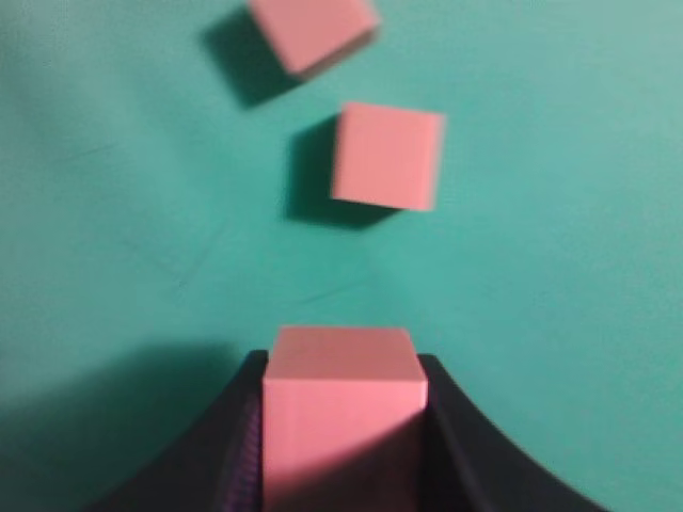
In camera coordinates, the spot at pixel 564,112 has a depth of 18.4 cm.
The spot at pixel 115,384 lies at roughly 21.7 cm from the camera.
Going straight from the spot at pixel 65,452 to the spot at pixel 581,406 covers 21.4 cm.
Measured in 3D, the distance from the spot at pixel 564,112 to the spot at pixel 93,246 is 18.1 cm.
